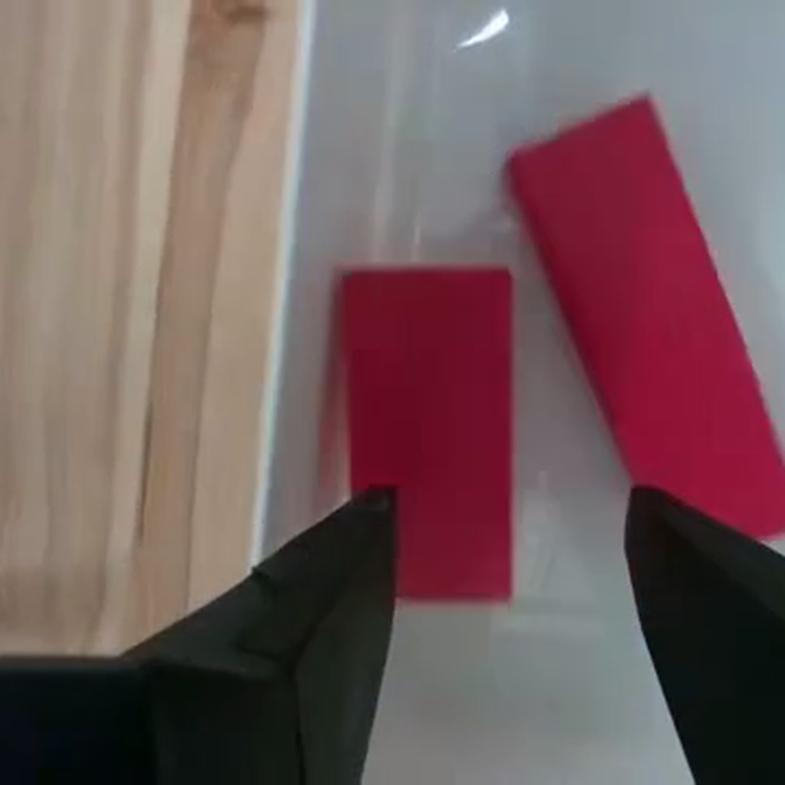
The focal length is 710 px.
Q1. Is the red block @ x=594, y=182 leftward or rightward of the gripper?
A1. Right

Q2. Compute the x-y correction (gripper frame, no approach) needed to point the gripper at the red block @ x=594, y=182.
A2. Right: 0.6 inches; up: 1.9 inches

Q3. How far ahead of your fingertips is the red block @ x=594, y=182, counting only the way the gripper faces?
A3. 1.6 inches

